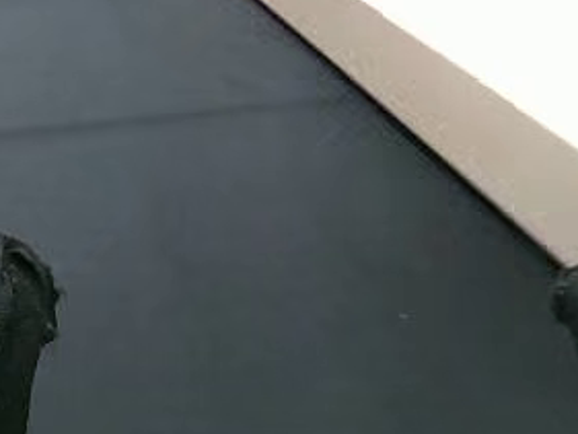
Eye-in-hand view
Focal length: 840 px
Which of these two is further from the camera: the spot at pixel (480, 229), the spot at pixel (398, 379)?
spot at pixel (480, 229)

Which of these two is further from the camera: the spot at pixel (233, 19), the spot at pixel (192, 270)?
spot at pixel (233, 19)

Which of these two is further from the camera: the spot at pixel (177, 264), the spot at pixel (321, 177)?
spot at pixel (321, 177)

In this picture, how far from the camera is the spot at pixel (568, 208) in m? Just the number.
0.23

